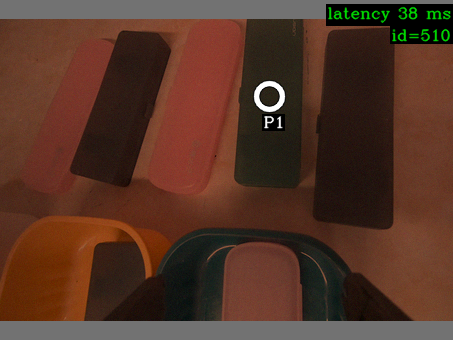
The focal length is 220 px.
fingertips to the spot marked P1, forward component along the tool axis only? 0.198 m
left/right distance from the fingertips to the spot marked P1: right 0.016 m
